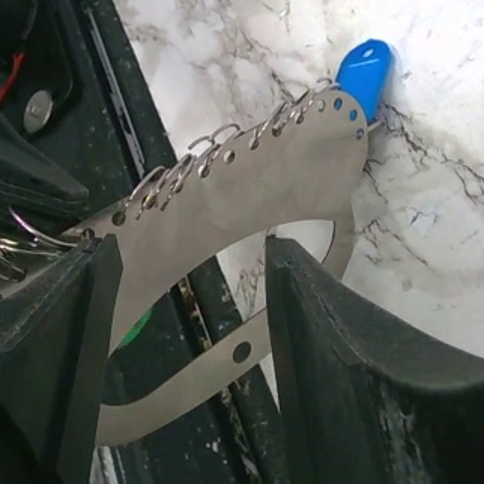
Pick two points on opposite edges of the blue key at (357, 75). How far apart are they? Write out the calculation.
Actual span ≈ 1.9 cm
Edge pixels: (338, 70), (383, 83)
Apparent span = √((383 − 338)² + (83 − 70)²) = 47 px
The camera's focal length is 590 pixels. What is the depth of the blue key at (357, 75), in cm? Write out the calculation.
Depth = focal length × actual span ÷ apparent span = 590 × 1.9 ÷ 47 = 23.9 cm
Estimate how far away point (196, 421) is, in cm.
25.6
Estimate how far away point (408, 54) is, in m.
0.234
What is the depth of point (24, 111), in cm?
40.0
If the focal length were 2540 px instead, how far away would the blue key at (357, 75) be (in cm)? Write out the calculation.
Depth = focal length × actual span ÷ apparent span = 2540 × 1.9 ÷ 47 = 102.7 cm
